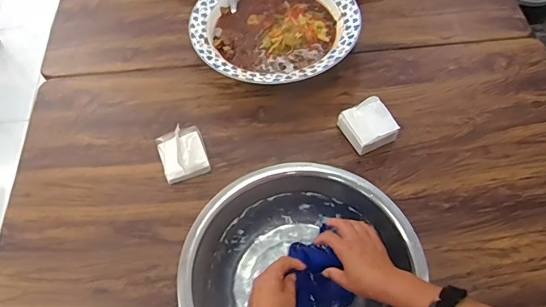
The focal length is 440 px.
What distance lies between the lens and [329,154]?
89.0 centimetres

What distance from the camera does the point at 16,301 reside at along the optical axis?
75.9cm

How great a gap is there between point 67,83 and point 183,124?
0.32m

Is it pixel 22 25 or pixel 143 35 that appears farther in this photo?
pixel 22 25

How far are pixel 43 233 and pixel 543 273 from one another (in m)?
0.90

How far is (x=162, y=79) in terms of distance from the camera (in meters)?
1.00

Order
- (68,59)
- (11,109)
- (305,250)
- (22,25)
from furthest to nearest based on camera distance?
(22,25) → (11,109) → (68,59) → (305,250)

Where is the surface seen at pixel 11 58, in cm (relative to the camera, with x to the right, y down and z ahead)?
(-130.9, -47.4, 217.5)

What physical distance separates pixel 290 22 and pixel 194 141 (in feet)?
1.19

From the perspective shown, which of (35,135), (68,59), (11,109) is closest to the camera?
(35,135)

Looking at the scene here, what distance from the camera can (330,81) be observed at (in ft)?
3.23

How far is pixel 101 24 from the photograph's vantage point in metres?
1.11

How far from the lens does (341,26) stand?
986 millimetres

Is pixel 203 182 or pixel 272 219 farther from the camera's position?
pixel 203 182

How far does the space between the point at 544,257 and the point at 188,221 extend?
2.098 feet

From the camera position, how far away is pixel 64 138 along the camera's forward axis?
93.2cm

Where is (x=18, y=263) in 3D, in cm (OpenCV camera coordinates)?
(-46.5, 20.0, 79.6)

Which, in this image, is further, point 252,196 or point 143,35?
point 143,35

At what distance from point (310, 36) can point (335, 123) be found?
210mm

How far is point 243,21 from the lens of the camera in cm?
103.5

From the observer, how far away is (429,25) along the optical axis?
106.2cm

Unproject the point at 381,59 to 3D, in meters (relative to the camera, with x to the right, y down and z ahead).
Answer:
(0.250, -0.216, 1.003)

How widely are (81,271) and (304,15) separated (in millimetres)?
720
